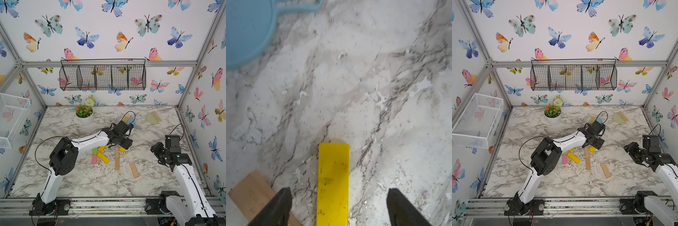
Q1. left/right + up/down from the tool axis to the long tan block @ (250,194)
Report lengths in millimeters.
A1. 81 to the left; 32 down

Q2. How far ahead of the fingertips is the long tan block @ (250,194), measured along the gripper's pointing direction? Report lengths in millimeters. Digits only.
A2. 22

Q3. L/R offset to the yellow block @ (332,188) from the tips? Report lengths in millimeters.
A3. 5 to the left

